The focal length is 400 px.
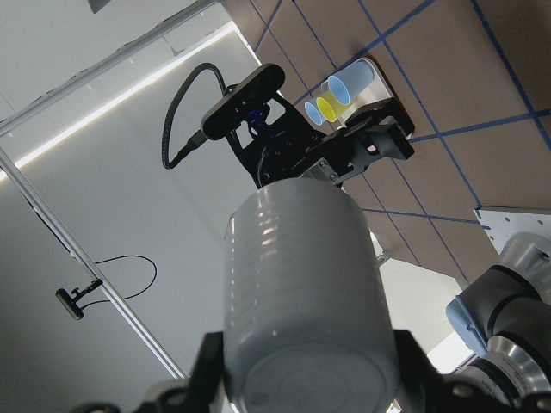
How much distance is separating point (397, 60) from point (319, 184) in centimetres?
74.4

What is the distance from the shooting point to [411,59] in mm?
787

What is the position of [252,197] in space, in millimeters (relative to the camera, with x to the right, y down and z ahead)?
(-11, -4, 184)

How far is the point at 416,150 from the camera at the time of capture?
0.973 metres

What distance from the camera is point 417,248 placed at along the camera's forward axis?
4.394ft

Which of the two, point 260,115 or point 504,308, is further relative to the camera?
point 504,308

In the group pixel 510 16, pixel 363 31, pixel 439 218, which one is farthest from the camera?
pixel 439 218

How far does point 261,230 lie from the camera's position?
0.160 meters

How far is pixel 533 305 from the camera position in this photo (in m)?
0.657

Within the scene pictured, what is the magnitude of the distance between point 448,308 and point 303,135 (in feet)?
1.968

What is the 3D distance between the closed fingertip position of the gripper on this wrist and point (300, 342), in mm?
43

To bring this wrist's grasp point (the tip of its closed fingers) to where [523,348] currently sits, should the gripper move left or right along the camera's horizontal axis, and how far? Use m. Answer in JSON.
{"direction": "right", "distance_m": 0.356}

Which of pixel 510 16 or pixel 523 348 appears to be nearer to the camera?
pixel 510 16

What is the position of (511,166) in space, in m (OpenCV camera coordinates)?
(0.432, -0.074, 0.737)

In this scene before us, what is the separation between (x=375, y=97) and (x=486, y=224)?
389 millimetres

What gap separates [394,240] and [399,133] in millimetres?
1282

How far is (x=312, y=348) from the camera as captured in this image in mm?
122

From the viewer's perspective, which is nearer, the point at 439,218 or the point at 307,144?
the point at 307,144

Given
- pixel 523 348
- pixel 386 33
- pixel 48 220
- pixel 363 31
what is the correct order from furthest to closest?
pixel 48 220
pixel 363 31
pixel 386 33
pixel 523 348

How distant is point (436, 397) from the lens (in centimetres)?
11.0

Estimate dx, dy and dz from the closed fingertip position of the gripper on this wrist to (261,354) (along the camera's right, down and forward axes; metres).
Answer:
(-0.017, -0.012, -0.037)

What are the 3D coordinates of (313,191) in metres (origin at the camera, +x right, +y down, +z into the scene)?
(0.016, -0.007, 0.173)

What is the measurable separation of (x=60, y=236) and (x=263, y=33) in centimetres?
95.5

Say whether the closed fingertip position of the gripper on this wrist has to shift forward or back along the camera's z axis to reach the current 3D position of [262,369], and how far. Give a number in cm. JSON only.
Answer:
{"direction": "back", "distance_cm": 3.5}

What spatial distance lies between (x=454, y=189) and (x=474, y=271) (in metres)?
0.302

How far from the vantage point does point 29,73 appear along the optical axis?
202.8 cm

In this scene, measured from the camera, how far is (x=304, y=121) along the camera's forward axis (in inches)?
13.49
